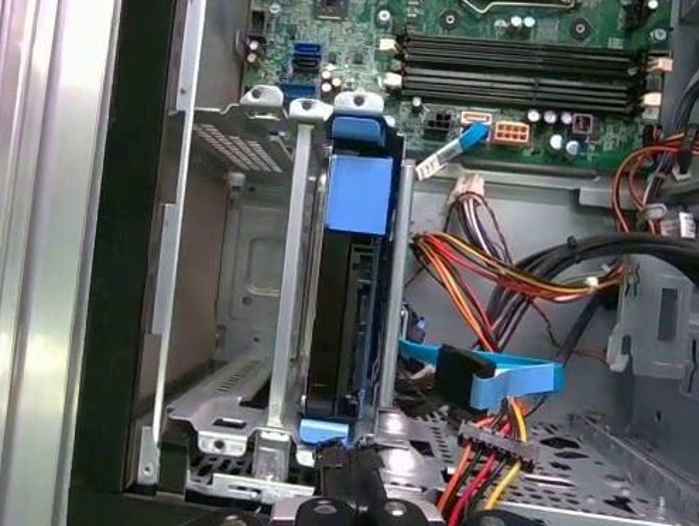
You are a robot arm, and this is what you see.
depth of the spot at (469, 109)
[centimeters] A rough figure will do.
33
Estimate depth: the spot at (557, 453). [centimeters] A rough figure will do.
28
i need the depth for the spot at (57, 143)
[centimeters] A rough figure will do.
36
Which one is less deep in the scene, the spot at (167, 13) or the spot at (638, 99)?
spot at (167, 13)
From where this photo was taken, how far away is the spot at (82, 215) (centimeters)? A rough figure will do.
35
